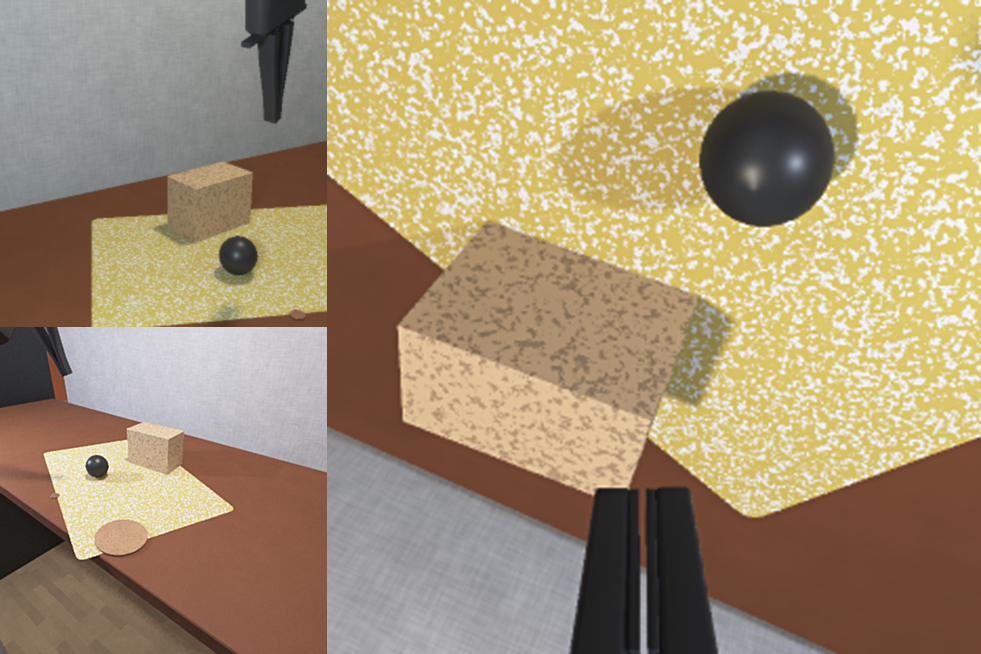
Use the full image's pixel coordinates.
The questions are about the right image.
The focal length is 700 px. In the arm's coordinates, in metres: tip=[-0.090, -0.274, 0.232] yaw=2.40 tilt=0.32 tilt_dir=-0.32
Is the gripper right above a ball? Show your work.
Ball: pixel (767, 158)
Going straight down, the gripper lands at: (810, 32)
Error right in the image ≈ -0.006 m
Error up in the image ≈ -0.031 m
Image right, in the arm's axes = (cos(yaw), sin(yaw)) = (cos(2.40), sin(2.40)) = (-0.737, 0.675)
Image up, in the arm's axes = (-sin(yaw), cos(yaw)) = (-0.675, -0.737)
Move = error right × image right + error up × image up = -0.006 × (-0.737, 0.675) + (-0.031) × (-0.675, -0.737) = (0.025, 0.019) m
Target = tip + move = (-0.090, -0.274) + (0.025, 0.019) = (-0.065, -0.255) m
Length of the move = √(0.025² + 0.019²) = 0.031 m
Lined up (within 0.02 m)? 0.031 ≥ 0.02, so no
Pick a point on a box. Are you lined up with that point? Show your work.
Box: pixel (542, 358)
Going straight down, the gripper lands at: (810, 32)
Error right in the image ≈ -0.098 m
Error up in the image ≈ -0.134 m
Image right, in the arm's axes = (cos(yaw), sin(yaw)) = (cos(2.40), sin(2.40)) = (-0.737, 0.675)
Image up, in the arm's axes = (-sin(yaw), cos(yaw)) = (-0.675, -0.737)
Move = error right × image right + error up × image up = -0.098 × (-0.737, 0.675) + (-0.134) × (-0.675, -0.737) = (0.163, 0.033) m
Target = tip + move = (-0.090, -0.274) + (0.163, 0.033) = (0.073, -0.241) m
Length of the move = √(0.163² + 0.033²) = 0.166 m
Lined up (within 0.02 m)? 0.166 ≥ 0.02, so no
